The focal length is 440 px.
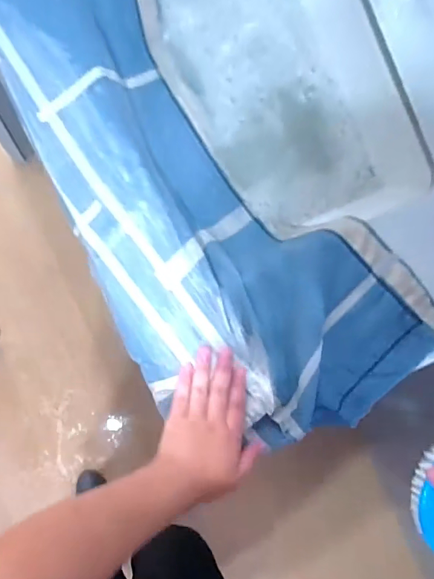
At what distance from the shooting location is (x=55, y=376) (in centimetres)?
126.3

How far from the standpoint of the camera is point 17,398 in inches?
48.87

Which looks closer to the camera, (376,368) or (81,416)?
(376,368)

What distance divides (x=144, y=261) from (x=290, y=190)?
23.4cm

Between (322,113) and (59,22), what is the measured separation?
0.330 meters

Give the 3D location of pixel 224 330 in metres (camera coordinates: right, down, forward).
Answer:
(0.007, 0.051, 0.512)

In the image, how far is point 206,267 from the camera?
0.535m

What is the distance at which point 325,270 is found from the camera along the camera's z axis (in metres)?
0.529

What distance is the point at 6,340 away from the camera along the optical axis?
126.0cm

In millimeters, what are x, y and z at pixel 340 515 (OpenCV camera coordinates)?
(480, 876, 1621)

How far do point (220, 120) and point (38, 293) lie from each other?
0.848 m

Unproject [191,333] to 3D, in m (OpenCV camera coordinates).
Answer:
(-0.031, 0.054, 0.508)

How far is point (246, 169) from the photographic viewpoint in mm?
642

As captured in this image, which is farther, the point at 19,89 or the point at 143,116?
the point at 143,116

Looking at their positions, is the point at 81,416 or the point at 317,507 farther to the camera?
the point at 317,507

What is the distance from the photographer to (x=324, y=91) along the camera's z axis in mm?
665

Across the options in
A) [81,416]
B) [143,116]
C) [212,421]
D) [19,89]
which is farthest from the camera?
[81,416]

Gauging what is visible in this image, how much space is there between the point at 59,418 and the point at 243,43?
102.5cm

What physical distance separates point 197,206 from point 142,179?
101 mm

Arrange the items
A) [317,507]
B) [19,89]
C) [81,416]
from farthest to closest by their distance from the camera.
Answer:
[317,507], [81,416], [19,89]

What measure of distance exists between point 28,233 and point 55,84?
83.3 cm

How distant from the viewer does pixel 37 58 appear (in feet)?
1.704

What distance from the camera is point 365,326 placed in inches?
21.11
